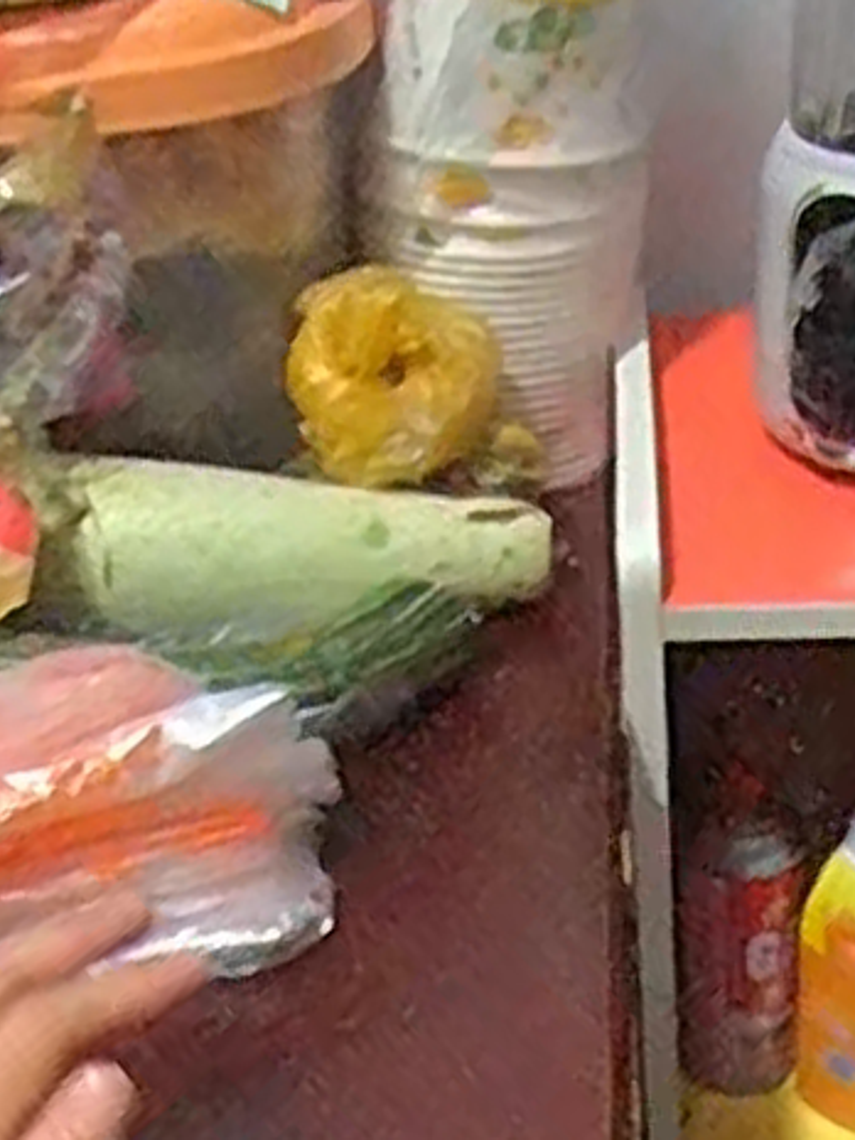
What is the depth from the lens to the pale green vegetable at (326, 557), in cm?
68.4
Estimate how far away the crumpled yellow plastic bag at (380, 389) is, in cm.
71.9
